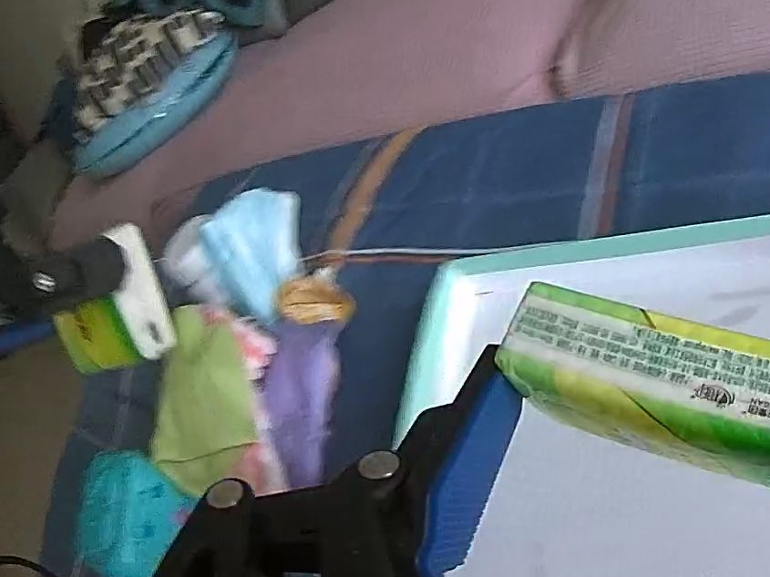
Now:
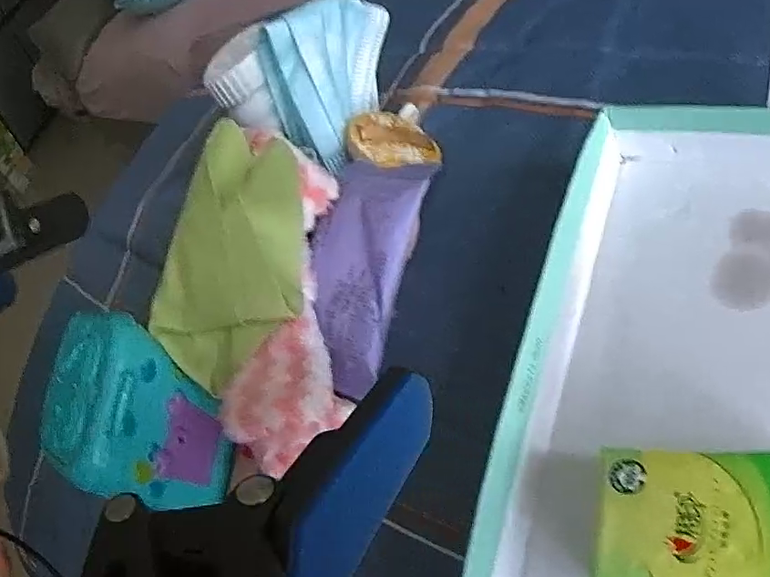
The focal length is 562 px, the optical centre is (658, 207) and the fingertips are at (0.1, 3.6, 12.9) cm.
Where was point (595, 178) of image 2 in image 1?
[446, 319]
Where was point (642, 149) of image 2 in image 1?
[491, 285]
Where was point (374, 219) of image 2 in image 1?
[301, 365]
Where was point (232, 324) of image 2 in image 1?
[212, 451]
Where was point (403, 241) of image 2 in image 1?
[322, 380]
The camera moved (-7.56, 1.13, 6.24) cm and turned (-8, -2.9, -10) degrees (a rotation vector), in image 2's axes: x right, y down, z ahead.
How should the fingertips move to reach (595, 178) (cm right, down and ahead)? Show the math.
Match in image 1: (446, 319)
Lens distortion: too large to triangulate
Depth by eye ≈ 23.0 cm
Right of the camera = (x - centre x) × depth / focal length = (595 - 658) × 23.0 / 562 = -2.6 cm
Down from the camera = (y - centre y) × depth / focal length = (178 - 207) × 23.0 / 562 = -1.2 cm
Offset = (right, down, depth) - fingertips = (-2.6, -1.2, 23.0) - (0.1, 3.6, 12.9) = (-2.7, -4.8, 10.1) cm
Between the fingers? no
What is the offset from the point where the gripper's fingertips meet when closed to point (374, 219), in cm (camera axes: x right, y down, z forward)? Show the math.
Match in image 1: (301, 365)
Lens distortion: too large to triangulate
Depth by eye ≈ 20.8 cm
Right of the camera ≈ -11.6 cm
Down from the camera ≈ 0.5 cm
Offset = (right, down, depth) - fingertips = (-11.6, 0.5, 20.8) - (0.1, 3.6, 12.9) = (-11.7, -3.1, 7.9) cm
Between the fingers? no
